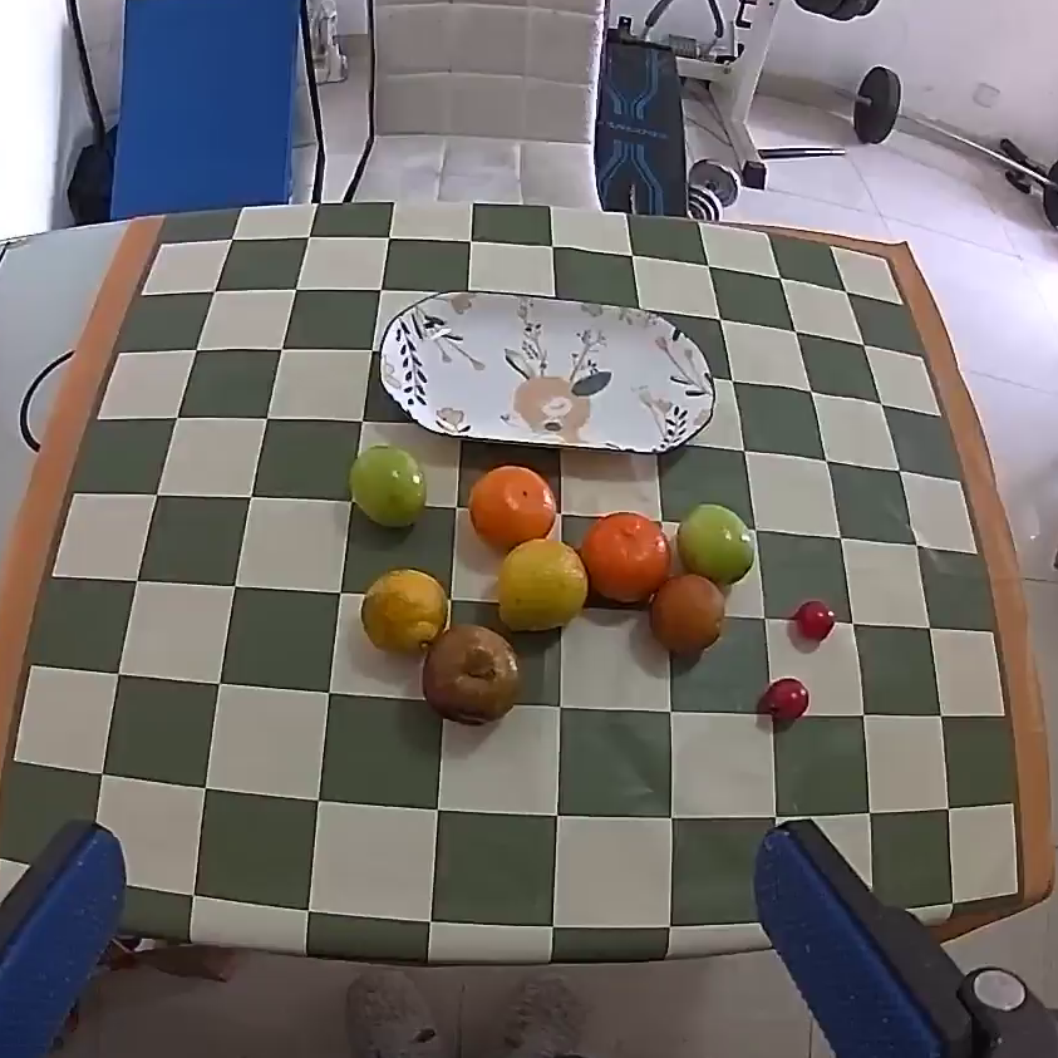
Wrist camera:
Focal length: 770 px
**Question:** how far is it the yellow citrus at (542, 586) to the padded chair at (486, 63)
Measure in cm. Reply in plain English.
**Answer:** As the crow flies, the yellow citrus at (542, 586) to the padded chair at (486, 63) is 104.7 centimetres.

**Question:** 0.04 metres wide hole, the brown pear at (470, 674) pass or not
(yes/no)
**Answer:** No.

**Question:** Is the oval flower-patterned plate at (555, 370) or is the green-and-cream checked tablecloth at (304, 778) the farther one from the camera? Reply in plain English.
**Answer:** Seen from the camera, of the oval flower-patterned plate at (555, 370) and the green-and-cream checked tablecloth at (304, 778) the further one is the oval flower-patterned plate.

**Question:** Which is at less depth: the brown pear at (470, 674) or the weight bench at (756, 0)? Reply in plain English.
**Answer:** Between the brown pear at (470, 674) and the weight bench at (756, 0), the lens is nearest to the brown pear.

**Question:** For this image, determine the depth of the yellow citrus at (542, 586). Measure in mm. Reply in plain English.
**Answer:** From the viewpoint of this photo, the yellow citrus at (542, 586) is 508 millimetres away.

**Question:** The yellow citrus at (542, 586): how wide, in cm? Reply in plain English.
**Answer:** The true width of the yellow citrus at (542, 586) is 6.2 centimetres.

